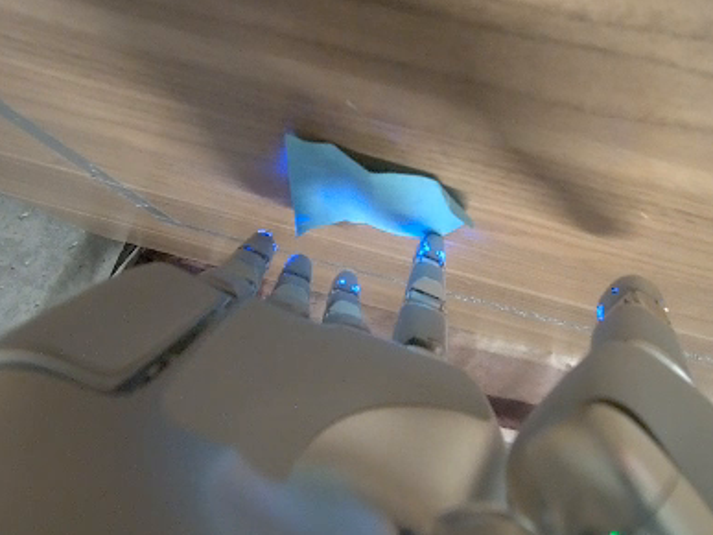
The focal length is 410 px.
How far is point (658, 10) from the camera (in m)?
0.068
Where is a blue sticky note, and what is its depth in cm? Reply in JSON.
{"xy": [360, 196], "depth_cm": 16.0}
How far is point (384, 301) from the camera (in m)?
0.515
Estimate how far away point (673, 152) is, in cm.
10.1
